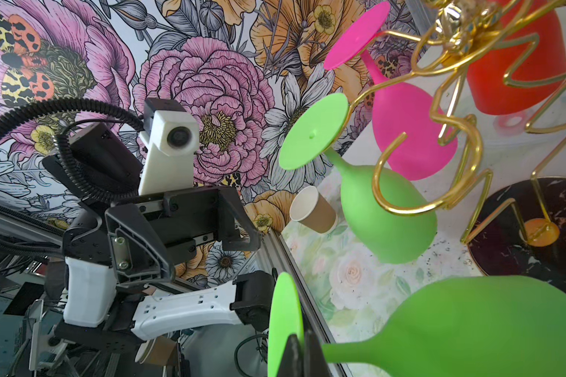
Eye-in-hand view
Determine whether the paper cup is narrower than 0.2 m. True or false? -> true
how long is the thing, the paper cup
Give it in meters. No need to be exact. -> around 0.11 m
